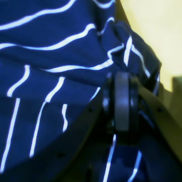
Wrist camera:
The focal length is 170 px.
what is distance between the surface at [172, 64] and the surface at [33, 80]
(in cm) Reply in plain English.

12.8 cm or so.

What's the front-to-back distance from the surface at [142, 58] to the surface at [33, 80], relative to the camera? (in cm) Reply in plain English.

Looks like 2.4 cm.

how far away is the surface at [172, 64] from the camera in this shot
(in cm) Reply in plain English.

It's roughly 15.6 cm from the lens.

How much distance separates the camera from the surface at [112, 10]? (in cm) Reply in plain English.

Roughly 15.1 cm.

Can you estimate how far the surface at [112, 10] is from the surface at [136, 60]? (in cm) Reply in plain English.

My estimate is 5.1 cm.

